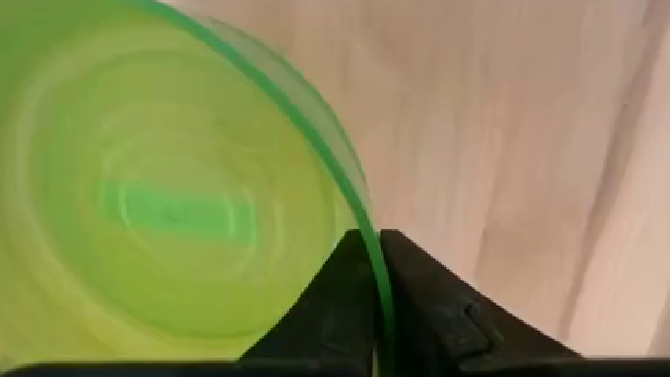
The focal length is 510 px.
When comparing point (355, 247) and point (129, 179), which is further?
point (129, 179)

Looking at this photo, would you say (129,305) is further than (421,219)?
No

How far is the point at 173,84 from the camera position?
0.13m

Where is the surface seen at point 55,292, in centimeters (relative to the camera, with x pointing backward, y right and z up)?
(-14.4, -7.9, -3.0)

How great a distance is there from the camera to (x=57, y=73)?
0.12m

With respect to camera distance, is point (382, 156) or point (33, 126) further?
point (382, 156)

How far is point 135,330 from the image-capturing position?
0.15 m

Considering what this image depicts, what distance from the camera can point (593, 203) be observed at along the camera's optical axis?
22.6 cm

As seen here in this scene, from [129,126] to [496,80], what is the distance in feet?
0.48

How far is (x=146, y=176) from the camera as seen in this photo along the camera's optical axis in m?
0.14

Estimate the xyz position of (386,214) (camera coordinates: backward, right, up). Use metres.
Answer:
(-0.231, 0.023, -0.012)

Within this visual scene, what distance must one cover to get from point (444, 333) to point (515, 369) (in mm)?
19

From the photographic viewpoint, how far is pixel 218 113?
131 mm

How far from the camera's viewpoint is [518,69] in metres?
0.21

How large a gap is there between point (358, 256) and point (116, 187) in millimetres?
83

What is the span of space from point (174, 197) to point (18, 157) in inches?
1.62

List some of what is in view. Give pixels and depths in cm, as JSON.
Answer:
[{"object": "green bowl", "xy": [61, 192], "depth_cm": 13.8}]

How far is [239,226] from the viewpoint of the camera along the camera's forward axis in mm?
143
